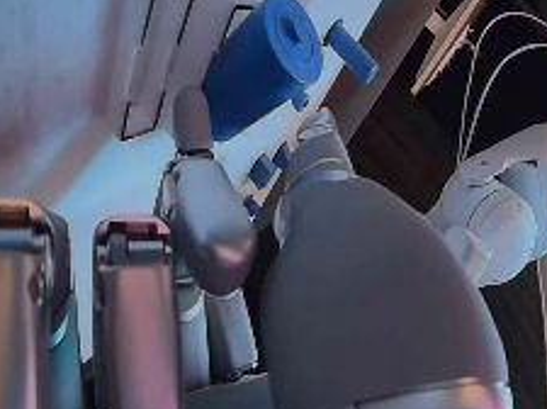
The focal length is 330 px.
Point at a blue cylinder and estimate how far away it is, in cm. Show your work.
Pixel: (232, 91)
Endpoints: (227, 41), (287, 101)
Apparent size = sqrt((287 - 227)^2 + (101 - 41)^2) = 85 px
True size: about 3.0 cm
Depth = focal length * true size / apparent size = 330 * 3.0 / 85 = 11.6 cm
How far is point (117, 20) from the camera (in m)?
0.103
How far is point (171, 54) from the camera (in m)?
0.119
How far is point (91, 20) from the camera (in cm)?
9.5
